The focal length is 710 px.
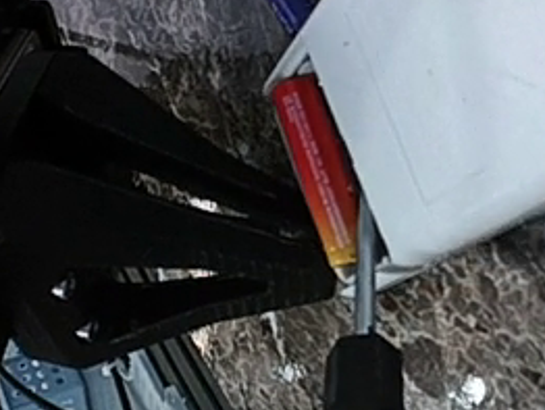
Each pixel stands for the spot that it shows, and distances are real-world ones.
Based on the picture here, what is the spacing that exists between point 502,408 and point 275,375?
0.114 meters

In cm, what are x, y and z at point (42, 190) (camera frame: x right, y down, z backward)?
(-4.9, -0.3, -14.6)

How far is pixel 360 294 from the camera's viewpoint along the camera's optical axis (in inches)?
5.09

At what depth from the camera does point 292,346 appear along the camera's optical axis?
22.1cm

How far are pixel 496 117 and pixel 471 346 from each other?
0.063 meters

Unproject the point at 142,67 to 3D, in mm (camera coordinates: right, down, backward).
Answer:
(-54, -56, -288)

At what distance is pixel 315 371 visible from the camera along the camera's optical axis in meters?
0.211

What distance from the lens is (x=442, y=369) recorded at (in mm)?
153

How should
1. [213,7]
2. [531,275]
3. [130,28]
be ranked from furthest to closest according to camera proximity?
1. [130,28]
2. [213,7]
3. [531,275]

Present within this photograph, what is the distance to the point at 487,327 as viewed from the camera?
5.33 inches

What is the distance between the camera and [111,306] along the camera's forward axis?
0.181m

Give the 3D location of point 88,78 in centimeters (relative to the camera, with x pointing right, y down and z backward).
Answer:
(-4.4, -3.0, -16.4)

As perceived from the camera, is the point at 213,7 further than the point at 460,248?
Yes

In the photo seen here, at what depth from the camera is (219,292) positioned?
6.82 inches

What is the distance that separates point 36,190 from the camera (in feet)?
0.479

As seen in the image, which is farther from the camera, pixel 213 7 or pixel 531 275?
pixel 213 7

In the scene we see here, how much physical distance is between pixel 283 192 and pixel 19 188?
0.060 metres

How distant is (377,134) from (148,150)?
5.9 centimetres

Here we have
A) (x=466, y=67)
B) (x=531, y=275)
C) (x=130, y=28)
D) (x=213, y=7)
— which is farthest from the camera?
(x=130, y=28)

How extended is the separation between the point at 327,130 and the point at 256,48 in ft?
0.199

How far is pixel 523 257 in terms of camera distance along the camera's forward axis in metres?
0.123

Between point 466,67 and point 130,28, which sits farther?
point 130,28

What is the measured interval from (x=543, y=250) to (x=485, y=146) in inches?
1.19
